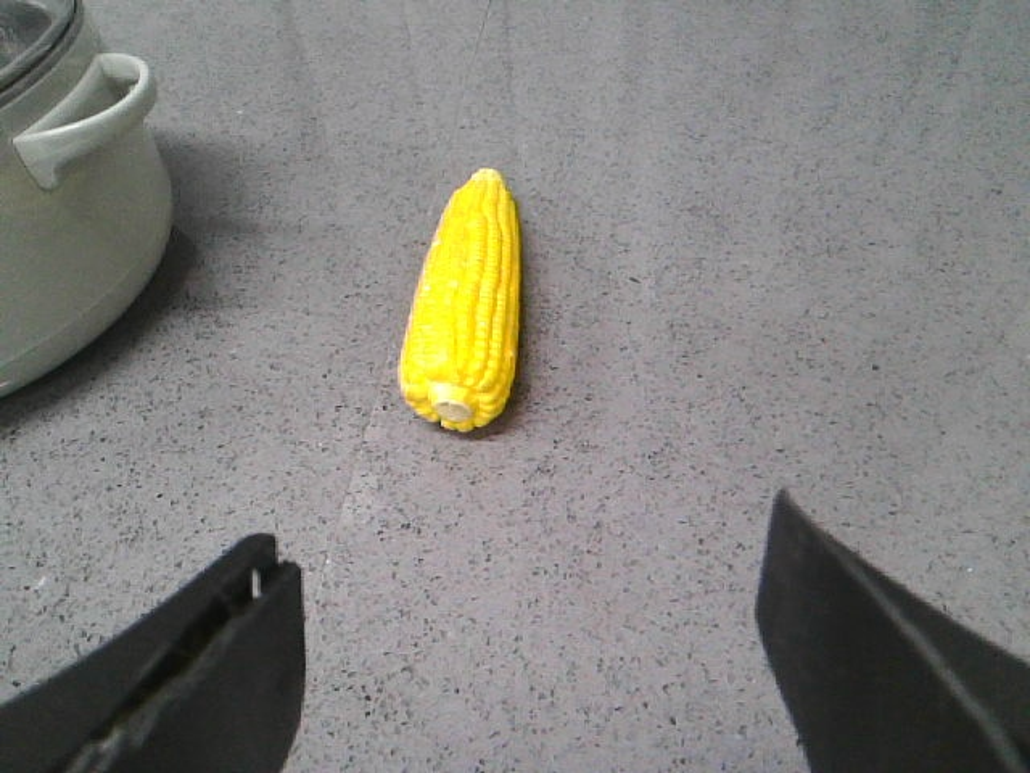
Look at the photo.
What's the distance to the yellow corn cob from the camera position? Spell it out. Three hundred thirty-seven millimetres.
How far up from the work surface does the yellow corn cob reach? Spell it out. Forty-seven millimetres.
